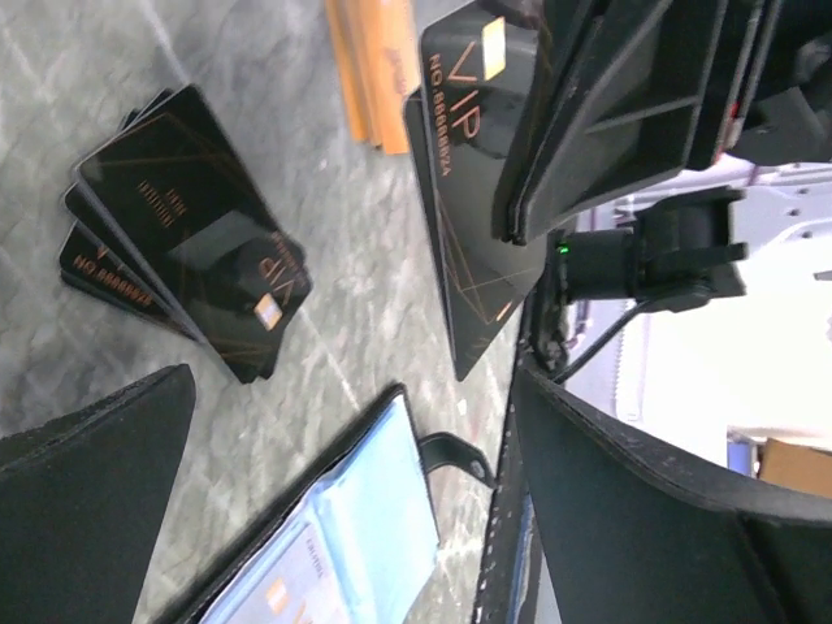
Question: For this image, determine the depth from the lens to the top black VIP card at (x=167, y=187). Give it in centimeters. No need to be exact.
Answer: 17 centimeters

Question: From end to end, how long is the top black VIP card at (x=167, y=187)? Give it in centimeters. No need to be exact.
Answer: 9 centimeters

